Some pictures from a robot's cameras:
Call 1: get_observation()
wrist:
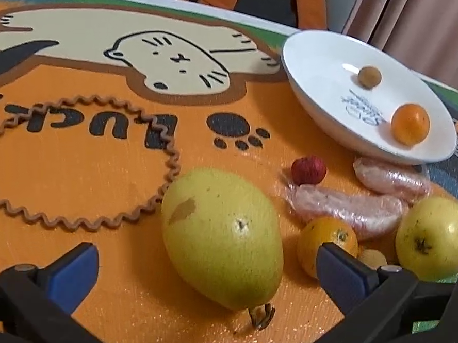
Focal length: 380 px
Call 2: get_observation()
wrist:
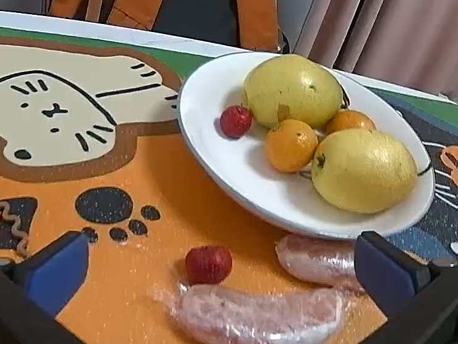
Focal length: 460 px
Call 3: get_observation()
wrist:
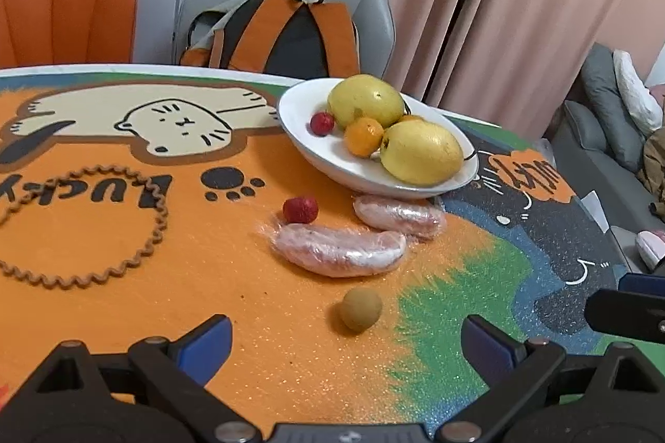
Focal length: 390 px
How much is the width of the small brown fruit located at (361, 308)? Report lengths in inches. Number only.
1
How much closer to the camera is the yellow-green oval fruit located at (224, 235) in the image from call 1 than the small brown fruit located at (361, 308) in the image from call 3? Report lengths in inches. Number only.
2
